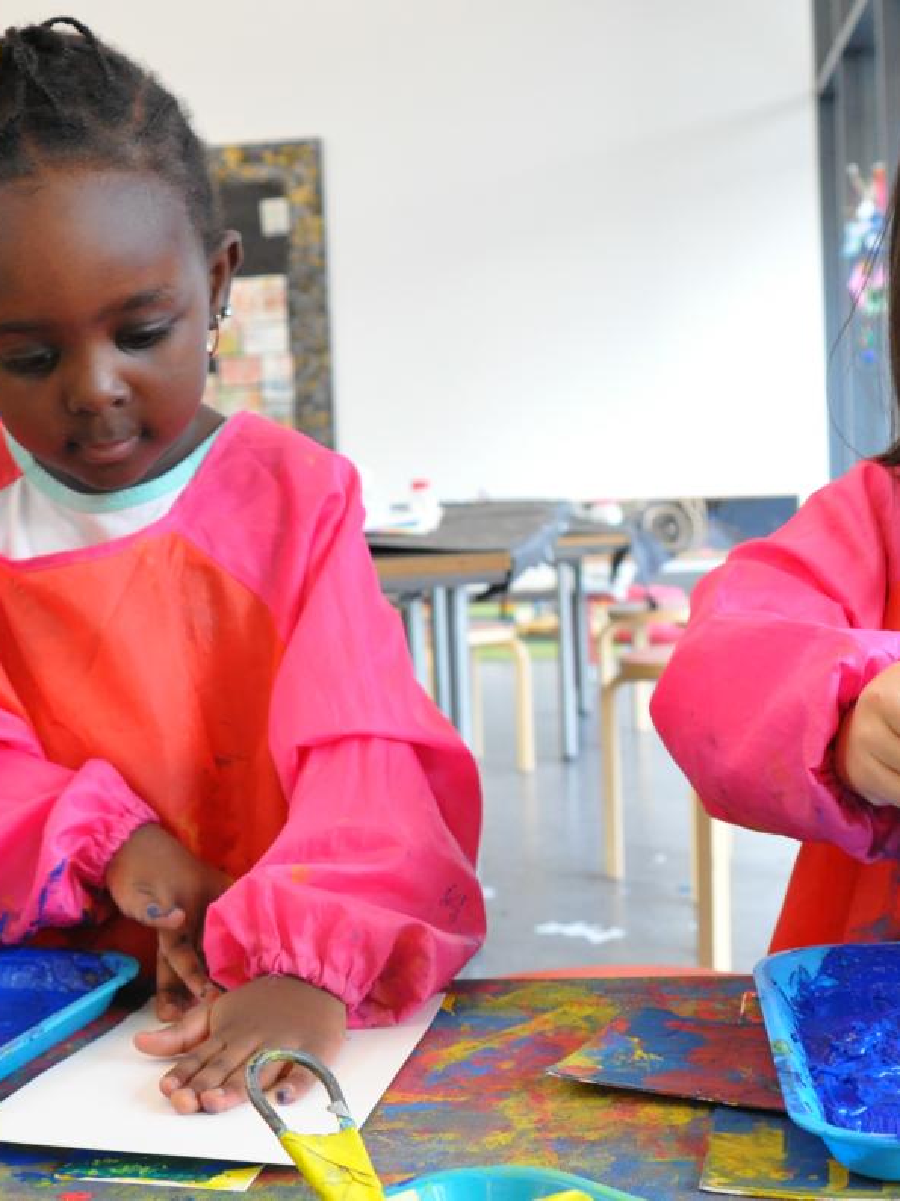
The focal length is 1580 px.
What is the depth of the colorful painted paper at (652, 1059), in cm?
86.2
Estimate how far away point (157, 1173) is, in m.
0.781
